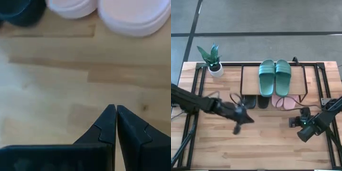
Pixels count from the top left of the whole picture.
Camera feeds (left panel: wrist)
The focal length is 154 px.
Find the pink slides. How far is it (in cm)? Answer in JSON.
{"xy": [115, 11], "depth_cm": 15.7}
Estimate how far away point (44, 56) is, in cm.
22.6
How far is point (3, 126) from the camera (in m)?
0.25
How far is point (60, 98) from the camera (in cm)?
21.0
